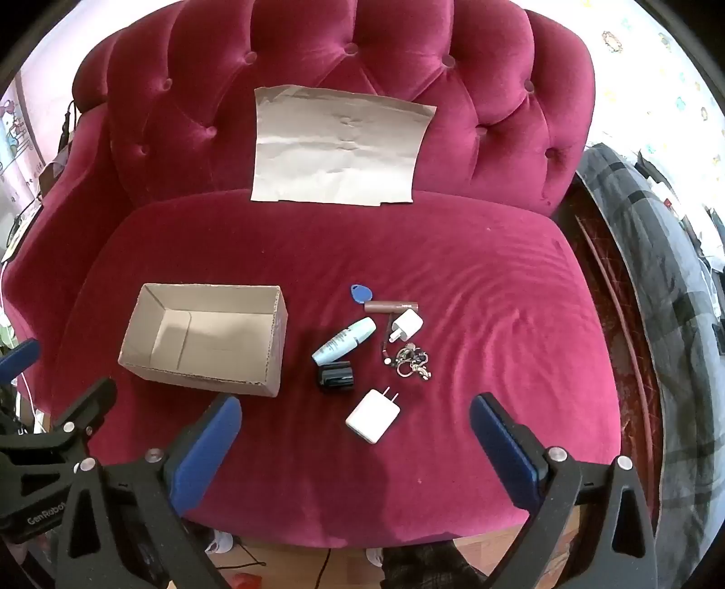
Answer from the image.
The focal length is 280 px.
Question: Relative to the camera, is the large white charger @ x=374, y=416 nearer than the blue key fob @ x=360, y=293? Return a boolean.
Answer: True

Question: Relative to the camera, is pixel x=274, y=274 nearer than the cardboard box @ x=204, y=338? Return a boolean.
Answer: False

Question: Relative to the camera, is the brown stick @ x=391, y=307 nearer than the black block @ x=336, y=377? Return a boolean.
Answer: False

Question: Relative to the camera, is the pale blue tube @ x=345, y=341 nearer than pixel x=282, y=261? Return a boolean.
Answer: True

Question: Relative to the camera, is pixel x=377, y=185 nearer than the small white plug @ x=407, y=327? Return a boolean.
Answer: False

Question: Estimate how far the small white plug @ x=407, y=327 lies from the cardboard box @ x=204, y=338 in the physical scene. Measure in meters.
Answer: distance from the cardboard box @ x=204, y=338 to the small white plug @ x=407, y=327 is roughly 0.278 meters

